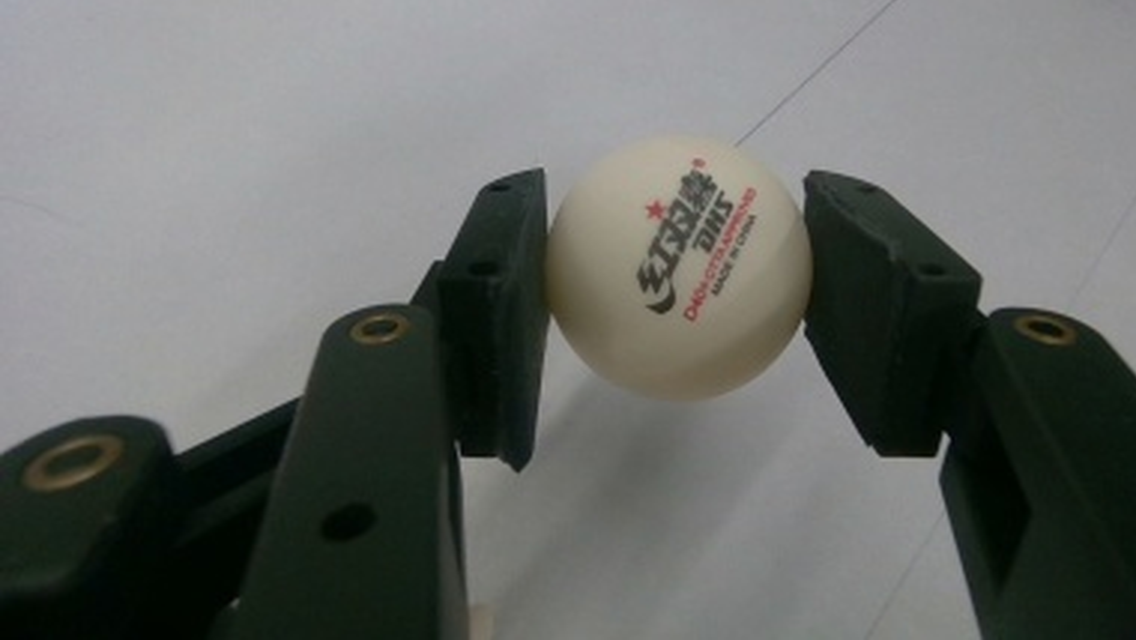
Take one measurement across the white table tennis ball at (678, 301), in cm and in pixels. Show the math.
True span ≈ 4.2 cm
Edge pixels: (678, 139), (678, 399)
Span in pixels = 399 - 139 = 260 px
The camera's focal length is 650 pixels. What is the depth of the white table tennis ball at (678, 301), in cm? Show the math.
Distance = focal length · true span / span in pixels = 650 · 4.2 / 260 = 10.5 cm
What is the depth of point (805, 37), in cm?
19.7
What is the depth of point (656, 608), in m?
0.123
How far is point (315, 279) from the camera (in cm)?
14.5
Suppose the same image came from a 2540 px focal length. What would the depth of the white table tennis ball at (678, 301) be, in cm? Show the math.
Distance = focal length · true span / span in pixels = 2540 · 4.2 / 260 = 41.0 cm
